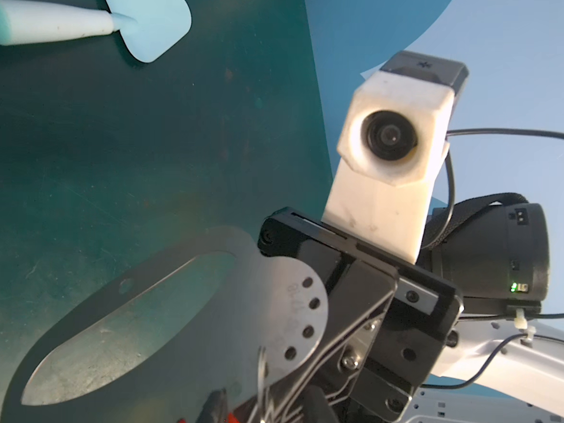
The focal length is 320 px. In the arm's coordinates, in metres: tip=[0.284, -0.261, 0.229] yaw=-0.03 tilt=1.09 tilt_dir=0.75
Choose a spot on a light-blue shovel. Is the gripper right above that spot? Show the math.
Light-blue shovel: at (90, 20)
Going straight down, the gripper lands at: (2, 342)
Error right in the image: about 0.018 m
Error up in the image: about 0.233 m
Image right, in the arm's axes = (cos(yaw), sin(yaw)) = (cos(-0.03), sin(-0.03)) = (1.000, -0.030)
Image up, in the arm's axes = (-sin(yaw), cos(yaw)) = (0.030, 1.000)
Move = error right * image right + error up * image up = 0.018 * (1.000, -0.030) + 0.233 * (0.030, 1.000) = (0.025, 0.232) m
New position = tip + move = (0.284, -0.261) + (0.025, 0.232) = (0.309, -0.029) m
Distance to move = sqrt(0.025^2 + 0.232^2) = 0.233 m
Lined up (within 0.02 m)? 0.233 >= 0.02, so no
